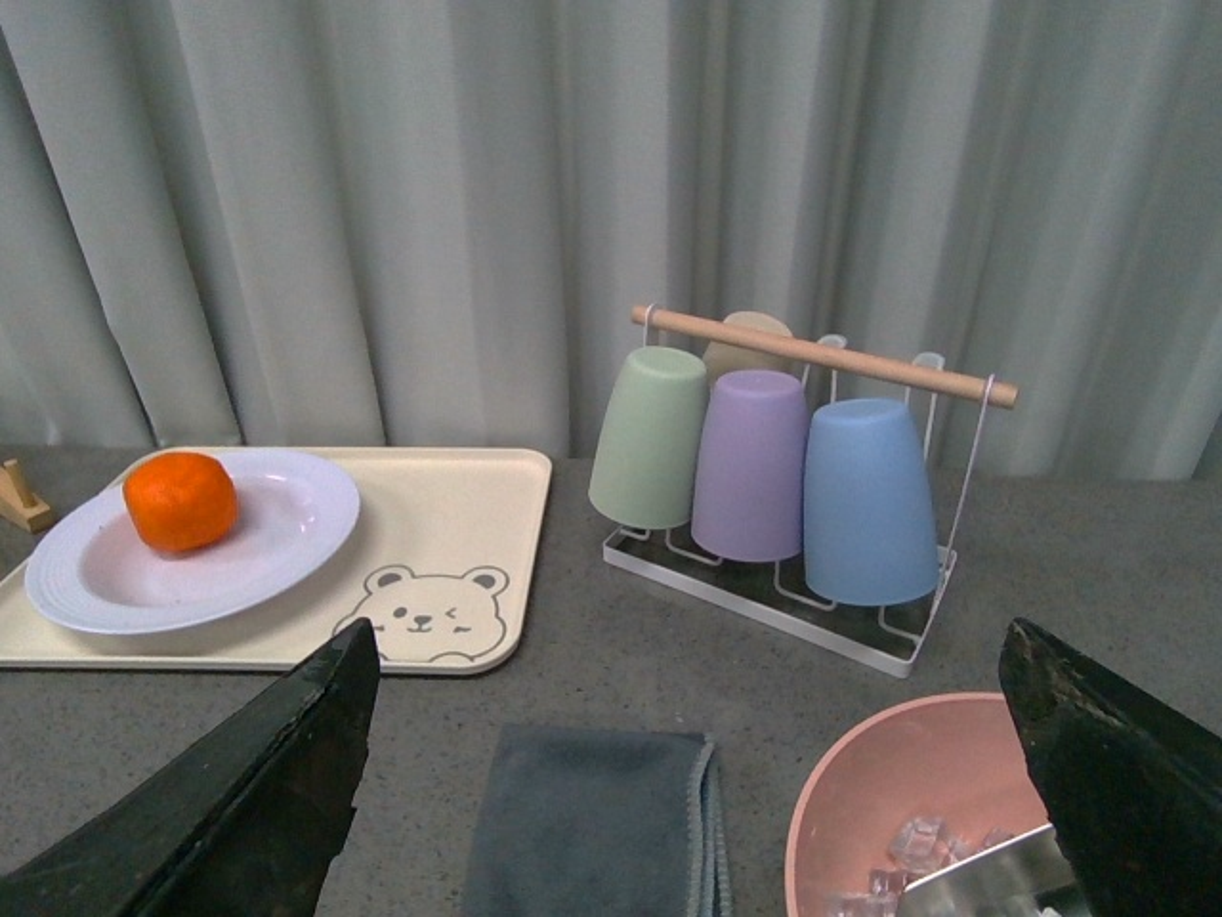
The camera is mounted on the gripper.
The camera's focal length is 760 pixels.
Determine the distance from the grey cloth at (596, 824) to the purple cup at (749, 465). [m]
roughly 0.216 meters
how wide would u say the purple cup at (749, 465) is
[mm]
roughly 63 millimeters
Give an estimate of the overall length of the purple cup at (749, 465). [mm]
roughly 119 millimeters
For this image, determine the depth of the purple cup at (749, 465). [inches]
roughly 18.0 inches
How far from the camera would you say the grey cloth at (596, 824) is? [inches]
roughly 14.8 inches
